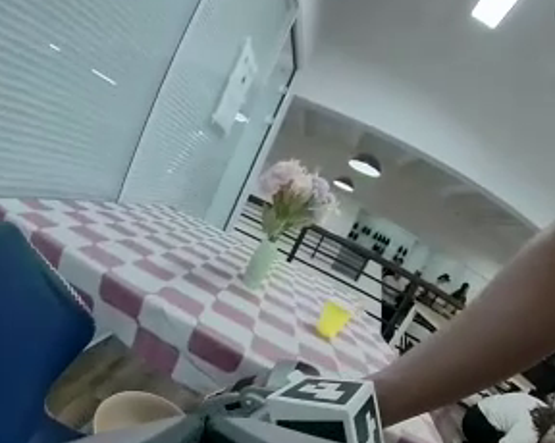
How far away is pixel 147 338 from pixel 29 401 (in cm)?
22.4

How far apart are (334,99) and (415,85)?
922 mm

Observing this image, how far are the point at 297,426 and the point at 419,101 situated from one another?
3.69m

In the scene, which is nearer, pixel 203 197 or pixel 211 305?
pixel 211 305

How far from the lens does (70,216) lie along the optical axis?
0.59 metres

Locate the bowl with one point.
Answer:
(137, 409)

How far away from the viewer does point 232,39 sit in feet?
4.52

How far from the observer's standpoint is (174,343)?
1.302 feet

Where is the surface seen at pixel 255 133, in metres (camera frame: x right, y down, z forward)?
(-0.191, -0.831, 2.756)

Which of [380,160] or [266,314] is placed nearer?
[266,314]

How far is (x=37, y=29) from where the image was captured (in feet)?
1.49

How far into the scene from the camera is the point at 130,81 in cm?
82.5

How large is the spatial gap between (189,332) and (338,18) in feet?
12.79

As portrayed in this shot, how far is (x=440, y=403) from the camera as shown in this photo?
224 millimetres

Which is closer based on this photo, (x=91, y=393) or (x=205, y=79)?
(x=91, y=393)

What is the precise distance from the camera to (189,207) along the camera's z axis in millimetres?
1767

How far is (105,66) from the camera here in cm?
69.7

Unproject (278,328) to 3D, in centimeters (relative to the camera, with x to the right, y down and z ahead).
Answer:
(0.7, 21.4, 56.2)
